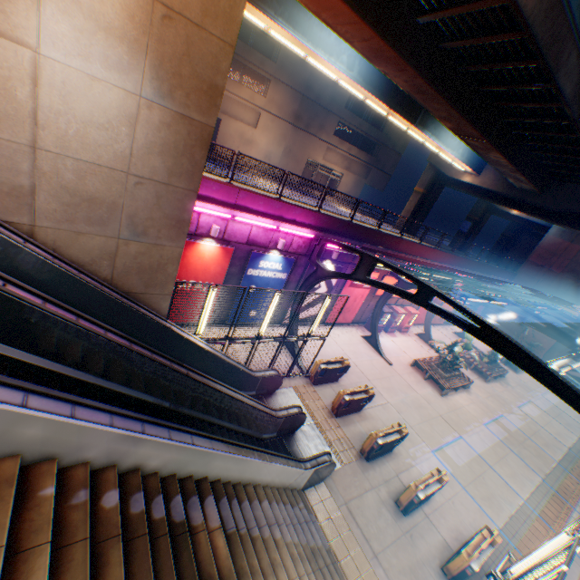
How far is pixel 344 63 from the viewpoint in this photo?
51.8 ft

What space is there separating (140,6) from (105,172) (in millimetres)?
2909

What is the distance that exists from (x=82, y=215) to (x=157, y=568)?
6.40 metres

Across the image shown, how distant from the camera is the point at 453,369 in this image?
1917 centimetres

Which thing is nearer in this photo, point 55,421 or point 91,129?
point 55,421

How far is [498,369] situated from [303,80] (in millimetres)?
33167

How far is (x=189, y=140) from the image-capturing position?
20.9 feet

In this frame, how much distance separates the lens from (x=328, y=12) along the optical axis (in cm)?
1031

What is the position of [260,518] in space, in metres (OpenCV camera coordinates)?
(-0.66, 5.16, 6.54)

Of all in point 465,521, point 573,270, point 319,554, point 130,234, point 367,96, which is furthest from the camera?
point 573,270

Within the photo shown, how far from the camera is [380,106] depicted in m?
18.9

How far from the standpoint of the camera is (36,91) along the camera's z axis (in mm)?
4910

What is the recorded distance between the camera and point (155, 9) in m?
5.05

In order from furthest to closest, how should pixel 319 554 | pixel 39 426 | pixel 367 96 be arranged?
pixel 367 96, pixel 319 554, pixel 39 426

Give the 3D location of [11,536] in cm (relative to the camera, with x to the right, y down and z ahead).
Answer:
(-290, 257, 302)

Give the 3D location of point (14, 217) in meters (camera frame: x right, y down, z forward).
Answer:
(-5.39, -1.42, 5.66)

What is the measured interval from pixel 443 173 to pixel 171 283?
102 ft

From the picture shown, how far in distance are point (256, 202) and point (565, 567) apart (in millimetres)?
13150

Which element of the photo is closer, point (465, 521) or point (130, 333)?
point (130, 333)

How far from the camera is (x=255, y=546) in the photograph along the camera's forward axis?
5852 millimetres

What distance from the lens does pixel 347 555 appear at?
8414 millimetres

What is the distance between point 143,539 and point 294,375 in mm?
10525

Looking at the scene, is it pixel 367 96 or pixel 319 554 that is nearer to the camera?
pixel 319 554
